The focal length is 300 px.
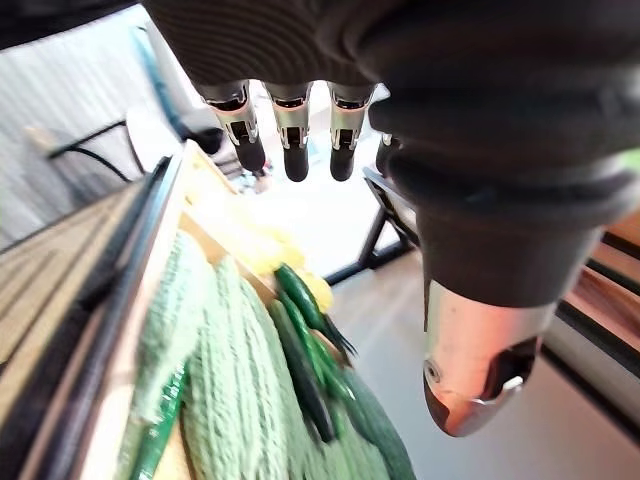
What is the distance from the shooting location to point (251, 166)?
0.19 meters

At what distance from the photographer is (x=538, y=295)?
9.4cm

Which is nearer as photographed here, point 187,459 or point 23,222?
point 187,459

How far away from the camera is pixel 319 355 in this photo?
49.4cm

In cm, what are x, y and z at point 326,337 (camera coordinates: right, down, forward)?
(-0.3, 16.6, 56.3)

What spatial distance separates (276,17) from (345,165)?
0.484ft

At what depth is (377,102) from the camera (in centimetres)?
6.8

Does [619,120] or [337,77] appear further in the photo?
[337,77]

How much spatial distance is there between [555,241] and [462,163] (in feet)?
0.10

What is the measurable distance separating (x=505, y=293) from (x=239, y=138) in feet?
0.47

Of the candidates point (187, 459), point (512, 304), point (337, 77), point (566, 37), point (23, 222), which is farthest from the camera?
point (23, 222)

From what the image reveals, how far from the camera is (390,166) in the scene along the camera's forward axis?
0.08 meters

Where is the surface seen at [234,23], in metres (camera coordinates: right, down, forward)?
(-0.020, -0.049, 0.066)

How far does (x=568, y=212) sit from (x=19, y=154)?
4.595 feet

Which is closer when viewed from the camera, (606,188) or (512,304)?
(606,188)

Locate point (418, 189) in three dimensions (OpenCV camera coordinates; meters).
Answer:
(0.021, -0.013, 0.069)

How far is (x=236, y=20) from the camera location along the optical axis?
0.222 ft

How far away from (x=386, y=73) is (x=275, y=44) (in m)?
0.03

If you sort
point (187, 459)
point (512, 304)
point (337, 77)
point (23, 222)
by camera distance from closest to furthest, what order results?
point (337, 77)
point (512, 304)
point (187, 459)
point (23, 222)

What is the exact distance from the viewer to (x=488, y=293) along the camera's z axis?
10.5cm

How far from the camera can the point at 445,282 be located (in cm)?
10.2

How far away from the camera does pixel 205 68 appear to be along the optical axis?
0.267ft
